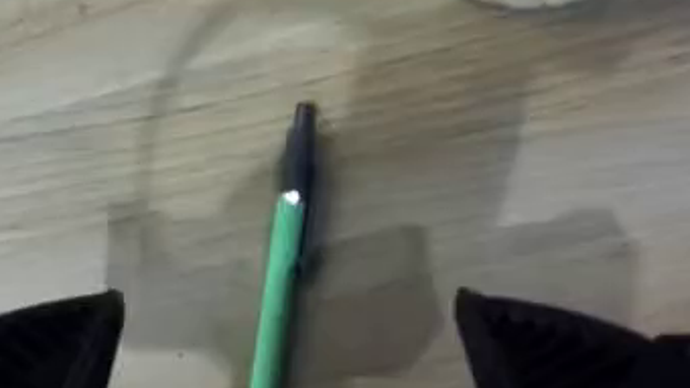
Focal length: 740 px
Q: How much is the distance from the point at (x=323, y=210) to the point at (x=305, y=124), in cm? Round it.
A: 3 cm
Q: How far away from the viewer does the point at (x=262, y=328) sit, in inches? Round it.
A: 10 in
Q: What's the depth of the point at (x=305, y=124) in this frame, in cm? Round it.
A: 26 cm
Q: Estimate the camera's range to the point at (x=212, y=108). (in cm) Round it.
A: 27 cm
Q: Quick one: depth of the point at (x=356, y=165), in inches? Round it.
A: 11 in
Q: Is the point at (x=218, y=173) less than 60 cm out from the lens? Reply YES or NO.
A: YES
